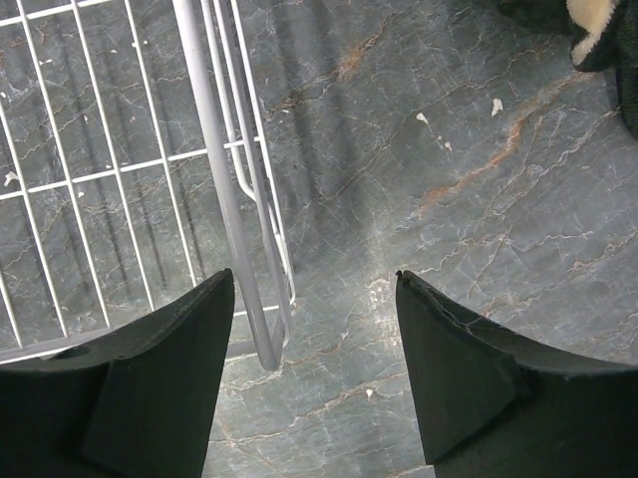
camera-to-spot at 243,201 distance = 9.9 in.
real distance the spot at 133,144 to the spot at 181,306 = 7.1 in.
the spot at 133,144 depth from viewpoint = 9.7 in.
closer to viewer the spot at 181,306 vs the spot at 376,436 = The spot at 181,306.
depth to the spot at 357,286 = 10.2 in.
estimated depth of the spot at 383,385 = 10.5 in.
